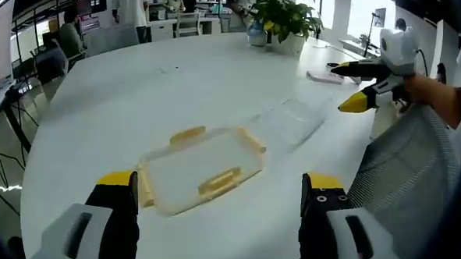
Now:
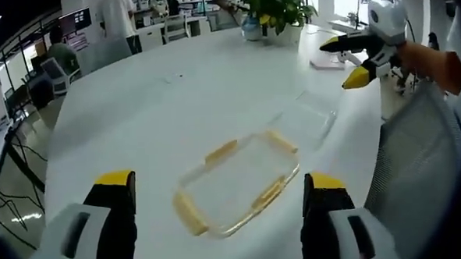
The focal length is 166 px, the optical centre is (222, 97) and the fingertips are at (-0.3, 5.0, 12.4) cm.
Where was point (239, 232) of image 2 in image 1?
[185, 214]
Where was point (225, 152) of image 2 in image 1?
[189, 137]
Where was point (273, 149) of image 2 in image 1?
[241, 144]
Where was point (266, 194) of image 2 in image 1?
[215, 181]
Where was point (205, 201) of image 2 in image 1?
[160, 178]
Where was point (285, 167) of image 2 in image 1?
[247, 162]
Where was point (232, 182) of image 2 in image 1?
[190, 167]
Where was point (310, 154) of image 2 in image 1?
[280, 155]
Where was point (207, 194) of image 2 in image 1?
[164, 172]
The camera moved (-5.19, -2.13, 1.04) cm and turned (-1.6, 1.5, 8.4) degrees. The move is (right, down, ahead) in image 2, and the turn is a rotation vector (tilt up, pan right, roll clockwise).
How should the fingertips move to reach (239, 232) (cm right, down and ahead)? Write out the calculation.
In image 1: (185, 214)
Lens distortion: too large to triangulate
Estimated depth ~ 15.5 cm
Right of the camera ~ 2.2 cm
Down from the camera ~ 16.8 cm
Offset = (right, down, depth) - fingertips = (2.2, 16.8, 15.5) - (-0.3, 5.0, 12.4) = (2.5, 11.8, 3.1) cm
Is that point where the fingertips would close? no
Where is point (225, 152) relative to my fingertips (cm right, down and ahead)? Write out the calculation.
In image 1: (189, 137)
Lens distortion: small
With the camera's turn undone = (189, 137) rotated by (1.6, -1.5, -8.4) degrees = (191, 137)
Shift in x = 191 - 225 = -34 px
Pixels from centre = 191 - 222 = -31 px
Depth = (focal length * move right - pixels from centre * move ahead) / shift = (166 * (-5.19) - (-31) * 1.04) / (-34) = (-861.54 - (-32.24)) / (-34) = -829.3 / (-34) = 24.4 cm
Right of the camera ~ 0.4 cm
Down from the camera ~ 8.4 cm
Offset = (right, down, depth) - fingertips = (0.4, 8.4, 24.4) - (-0.3, 5.0, 12.4) = (0.7, 3.4, 12.0) cm
Is that point where the fingertips would close? no
